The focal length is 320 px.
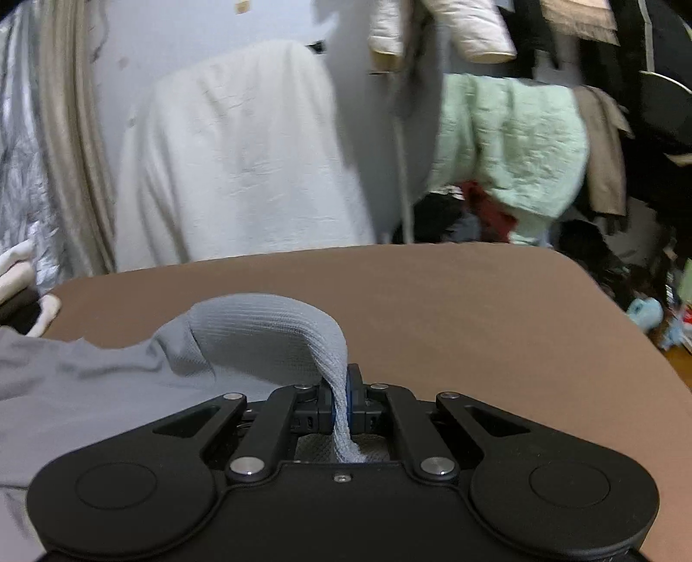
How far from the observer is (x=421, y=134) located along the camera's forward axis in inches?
30.77

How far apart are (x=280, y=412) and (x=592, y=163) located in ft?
3.488

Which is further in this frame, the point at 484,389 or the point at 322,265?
the point at 322,265

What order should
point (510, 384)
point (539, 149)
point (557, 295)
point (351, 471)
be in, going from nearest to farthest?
point (351, 471) → point (510, 384) → point (557, 295) → point (539, 149)

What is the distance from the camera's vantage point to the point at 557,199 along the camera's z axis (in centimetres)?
74.7

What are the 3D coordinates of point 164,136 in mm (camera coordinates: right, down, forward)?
(-497, -470, 724)

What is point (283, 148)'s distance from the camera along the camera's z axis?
29.85 inches

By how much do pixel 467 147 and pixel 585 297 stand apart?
614mm

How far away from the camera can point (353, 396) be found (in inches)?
4.10

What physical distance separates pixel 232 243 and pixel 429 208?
0.577 m

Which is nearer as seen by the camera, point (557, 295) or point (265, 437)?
point (265, 437)

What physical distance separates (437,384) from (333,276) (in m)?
0.255

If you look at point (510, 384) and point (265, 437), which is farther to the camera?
point (510, 384)

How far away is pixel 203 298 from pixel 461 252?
1.382 ft

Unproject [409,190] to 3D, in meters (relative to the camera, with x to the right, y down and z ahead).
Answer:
(0.202, -0.338, 0.915)

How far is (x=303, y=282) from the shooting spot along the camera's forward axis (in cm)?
47.0

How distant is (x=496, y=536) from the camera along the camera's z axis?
37 millimetres

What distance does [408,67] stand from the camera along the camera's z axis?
62.0cm

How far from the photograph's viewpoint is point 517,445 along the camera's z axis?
0.197 ft

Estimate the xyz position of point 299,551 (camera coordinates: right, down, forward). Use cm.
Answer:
(-0.6, 3.6, 3.7)

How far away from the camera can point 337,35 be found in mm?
843

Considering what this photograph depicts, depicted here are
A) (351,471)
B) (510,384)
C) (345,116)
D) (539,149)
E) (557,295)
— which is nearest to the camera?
(351,471)

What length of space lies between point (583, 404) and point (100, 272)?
5.273ft
